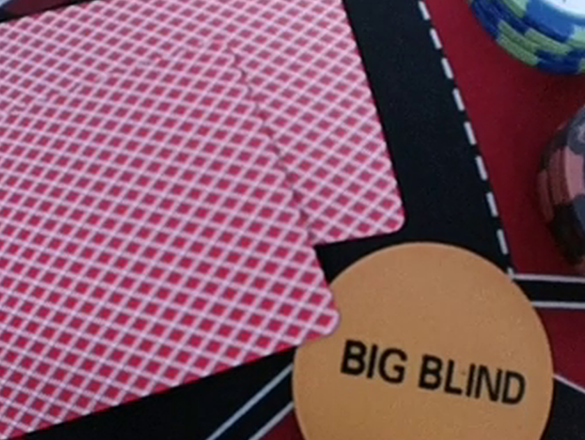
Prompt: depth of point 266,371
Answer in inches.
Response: 4.1 in.

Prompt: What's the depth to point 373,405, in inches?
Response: 4.0 in.

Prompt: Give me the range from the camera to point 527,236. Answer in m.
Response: 0.117 m.

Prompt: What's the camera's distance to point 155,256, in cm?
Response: 10.8 cm.

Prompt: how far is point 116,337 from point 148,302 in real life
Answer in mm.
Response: 8 mm.

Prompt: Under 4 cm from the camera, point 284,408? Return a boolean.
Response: False

